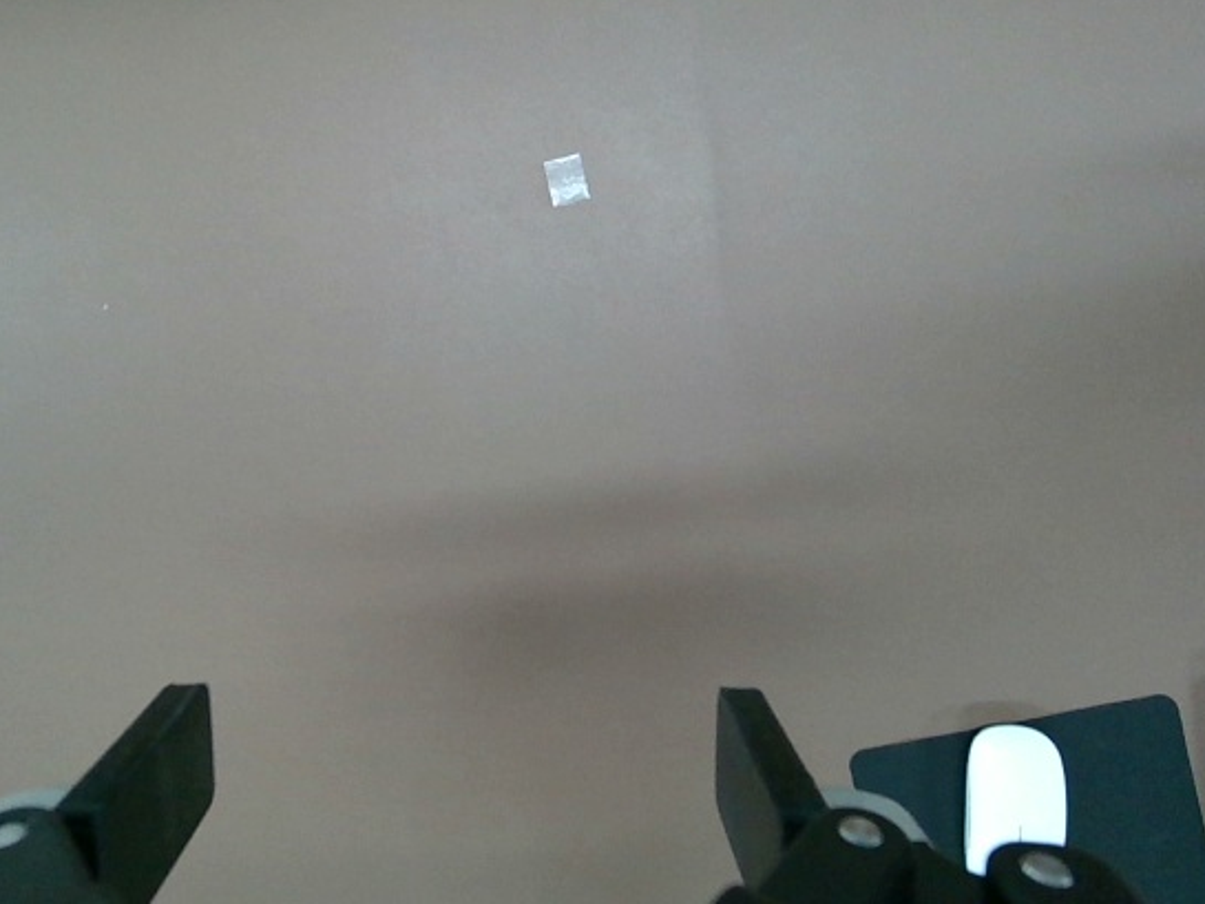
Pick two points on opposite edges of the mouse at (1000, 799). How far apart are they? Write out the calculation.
Real size ≈ 6.0 cm
Opposite edges: (965, 799), (1066, 799)
Size in pixels = 1066 - 965 = 101 px
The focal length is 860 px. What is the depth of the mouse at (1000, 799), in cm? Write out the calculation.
Distance = focal length × real size / size in pixels = 860 × 6.0 / 101 = 51.1 cm
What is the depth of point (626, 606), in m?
0.568
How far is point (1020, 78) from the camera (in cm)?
51.7
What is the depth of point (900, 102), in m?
0.525
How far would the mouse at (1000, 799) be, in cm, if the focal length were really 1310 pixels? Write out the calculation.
Distance = focal length × real size / size in pixels = 1310 × 6.0 / 101 = 77.8 cm
